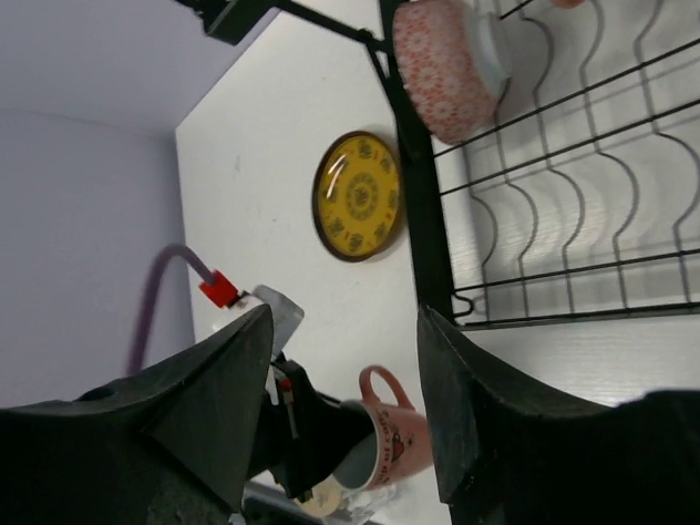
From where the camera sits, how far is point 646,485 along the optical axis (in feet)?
0.114

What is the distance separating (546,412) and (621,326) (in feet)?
1.006

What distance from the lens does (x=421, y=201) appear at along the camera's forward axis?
1.274ft

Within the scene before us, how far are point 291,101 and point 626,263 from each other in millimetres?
480

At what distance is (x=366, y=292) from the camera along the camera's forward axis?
0.513 m

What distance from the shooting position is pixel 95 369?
0.794 metres

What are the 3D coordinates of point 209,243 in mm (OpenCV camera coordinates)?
(-264, -36, 824)

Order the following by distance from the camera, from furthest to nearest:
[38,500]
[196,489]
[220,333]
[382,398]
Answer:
1. [382,398]
2. [220,333]
3. [196,489]
4. [38,500]

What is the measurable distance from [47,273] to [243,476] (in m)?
0.835

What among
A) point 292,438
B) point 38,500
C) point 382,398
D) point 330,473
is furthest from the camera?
point 382,398

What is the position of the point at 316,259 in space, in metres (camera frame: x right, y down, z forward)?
(-0.045, -0.004, 0.583)

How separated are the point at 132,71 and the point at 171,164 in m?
0.262

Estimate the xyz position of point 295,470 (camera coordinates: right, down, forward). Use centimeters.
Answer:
(-3.9, 14.8, 31.0)

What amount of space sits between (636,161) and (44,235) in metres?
0.894

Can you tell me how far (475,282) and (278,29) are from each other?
1.612ft

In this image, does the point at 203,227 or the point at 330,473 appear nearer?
the point at 330,473

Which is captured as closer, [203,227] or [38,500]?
[38,500]

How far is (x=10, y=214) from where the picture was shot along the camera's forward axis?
759 millimetres

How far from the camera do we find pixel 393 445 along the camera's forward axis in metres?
0.336

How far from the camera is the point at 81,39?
2.095 feet

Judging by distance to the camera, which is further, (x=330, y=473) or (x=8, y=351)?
(x=8, y=351)

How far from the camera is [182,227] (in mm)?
952

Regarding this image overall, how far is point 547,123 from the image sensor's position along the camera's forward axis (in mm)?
340
